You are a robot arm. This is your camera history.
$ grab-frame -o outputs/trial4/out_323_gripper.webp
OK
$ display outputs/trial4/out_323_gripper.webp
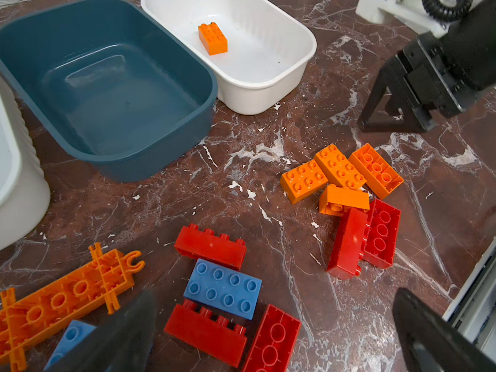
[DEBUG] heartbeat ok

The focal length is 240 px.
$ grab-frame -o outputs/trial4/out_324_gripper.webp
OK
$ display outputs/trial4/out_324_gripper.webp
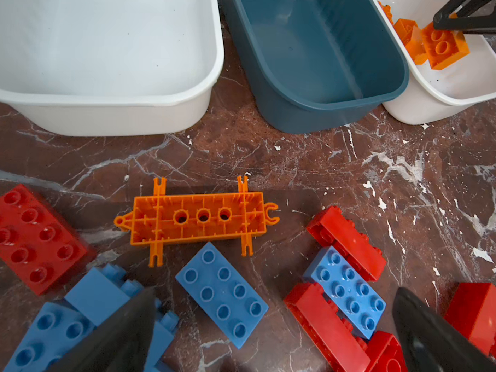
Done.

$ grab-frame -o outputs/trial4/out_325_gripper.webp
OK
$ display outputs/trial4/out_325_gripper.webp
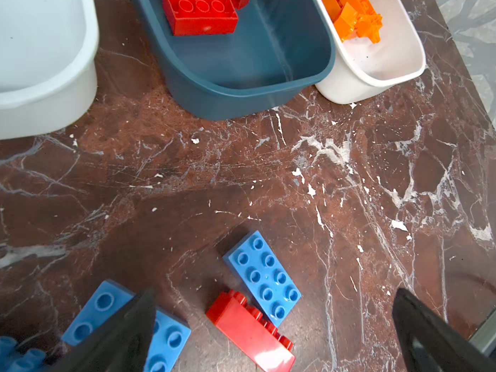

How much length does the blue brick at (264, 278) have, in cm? roughly 6.6 cm
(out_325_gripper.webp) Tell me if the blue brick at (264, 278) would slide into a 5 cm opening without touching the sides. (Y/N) Y
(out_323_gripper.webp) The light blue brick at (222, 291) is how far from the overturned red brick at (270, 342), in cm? roughly 5.6 cm
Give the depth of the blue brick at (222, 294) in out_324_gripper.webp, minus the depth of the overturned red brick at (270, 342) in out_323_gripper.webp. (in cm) -3.2 cm
